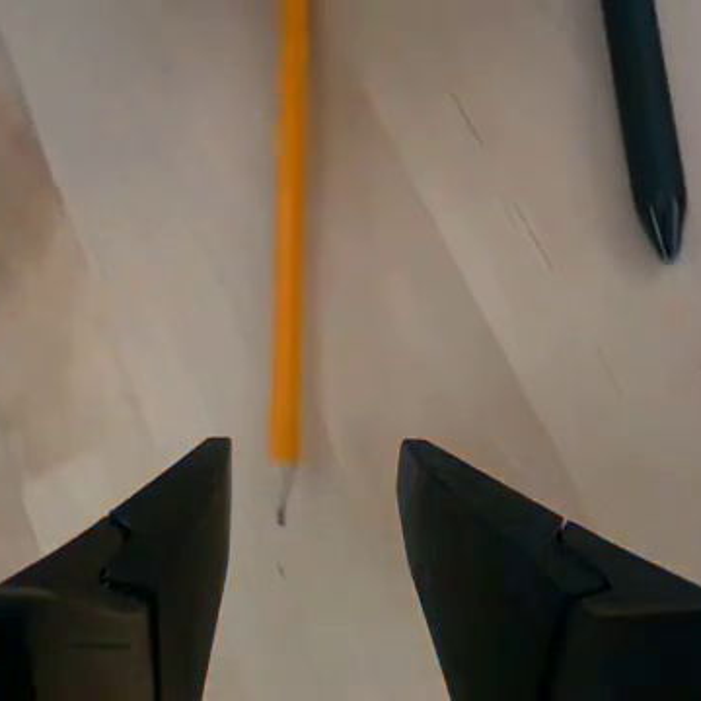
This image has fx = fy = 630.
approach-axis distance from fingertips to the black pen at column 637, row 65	5.4 centimeters
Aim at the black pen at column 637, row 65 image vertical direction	Up
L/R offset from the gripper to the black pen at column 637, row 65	Right: 7.2 centimeters
